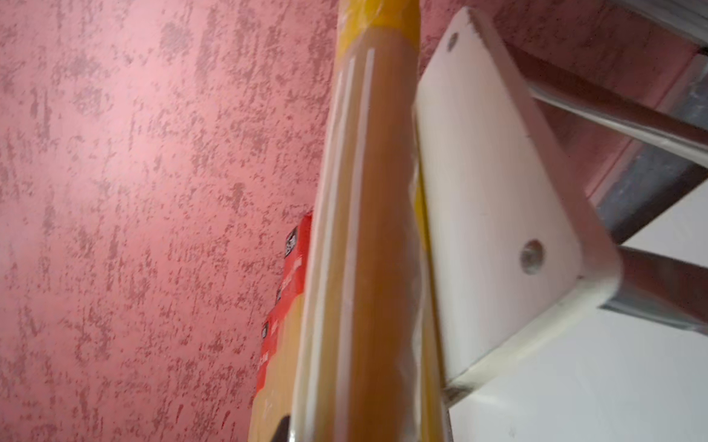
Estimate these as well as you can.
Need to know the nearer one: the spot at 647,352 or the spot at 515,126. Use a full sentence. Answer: Of the two, the spot at 647,352 and the spot at 515,126, the one nearest the camera is the spot at 515,126.
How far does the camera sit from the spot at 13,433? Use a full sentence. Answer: In this image, the depth of the spot at 13,433 is roughly 75.5 cm.
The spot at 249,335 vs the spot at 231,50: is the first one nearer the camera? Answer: nope
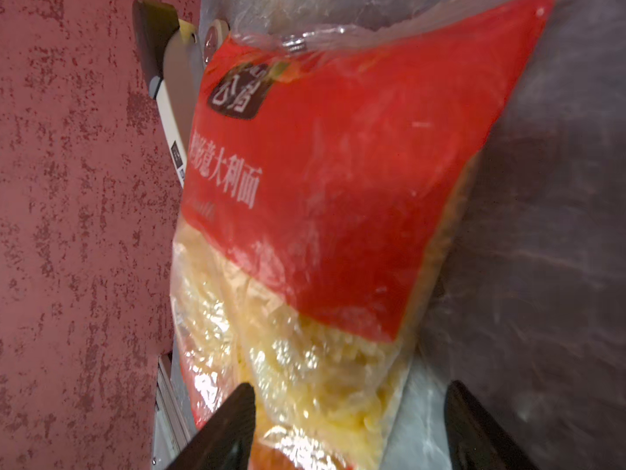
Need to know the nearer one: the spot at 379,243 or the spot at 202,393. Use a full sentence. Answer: Of the two, the spot at 379,243 and the spot at 202,393, the one nearest the camera is the spot at 379,243.
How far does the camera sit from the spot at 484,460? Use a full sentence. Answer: In this image, the depth of the spot at 484,460 is roughly 6.7 cm.
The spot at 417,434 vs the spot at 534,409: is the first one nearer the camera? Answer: nope
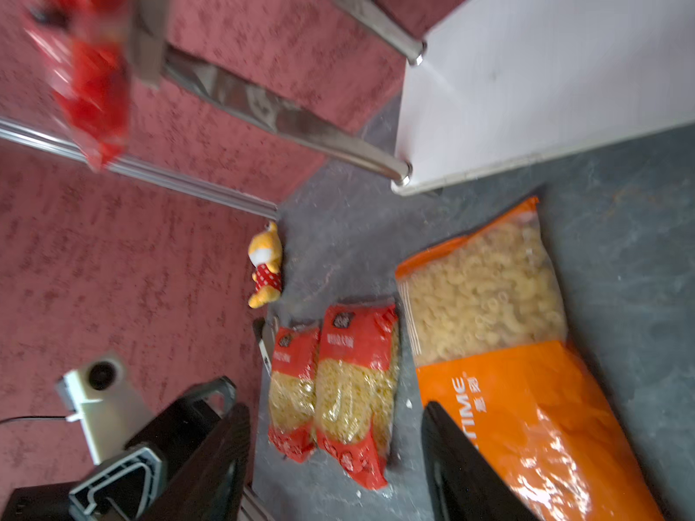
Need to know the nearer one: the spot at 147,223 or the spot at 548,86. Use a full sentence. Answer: Of the two, the spot at 147,223 and the spot at 548,86, the one nearest the camera is the spot at 548,86.
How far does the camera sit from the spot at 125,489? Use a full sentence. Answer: In this image, the depth of the spot at 125,489 is roughly 19.5 cm.
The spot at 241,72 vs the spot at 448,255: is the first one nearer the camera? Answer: nope
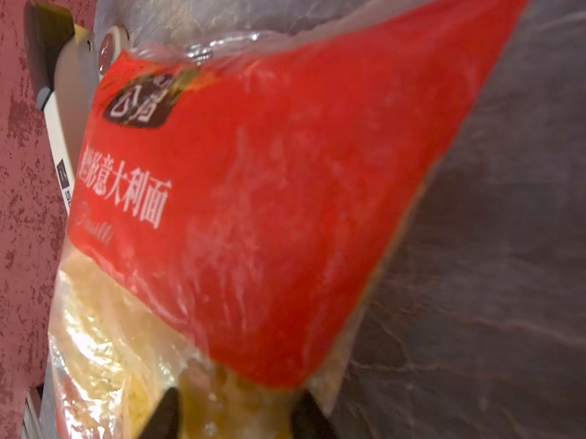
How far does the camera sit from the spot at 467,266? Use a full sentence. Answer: In this image, the depth of the spot at 467,266 is roughly 9.1 cm.
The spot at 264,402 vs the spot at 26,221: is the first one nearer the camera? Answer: yep
